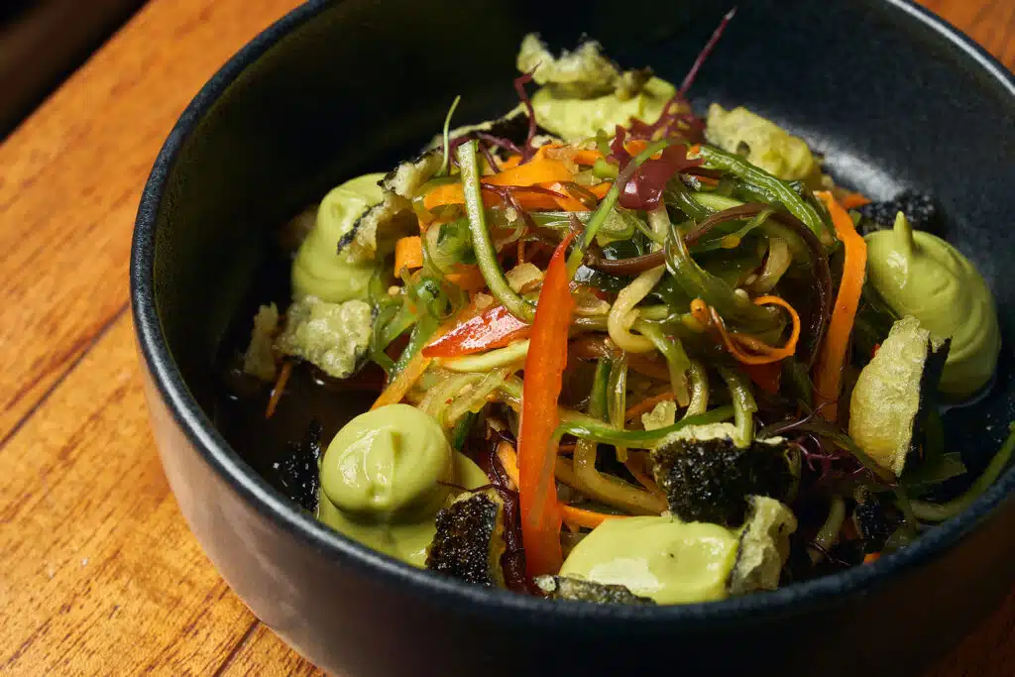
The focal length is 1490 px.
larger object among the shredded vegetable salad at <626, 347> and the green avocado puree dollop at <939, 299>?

The shredded vegetable salad

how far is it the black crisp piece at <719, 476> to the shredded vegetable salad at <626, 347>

About 3.3 centimeters

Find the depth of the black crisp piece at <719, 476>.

About 23.8 centimeters

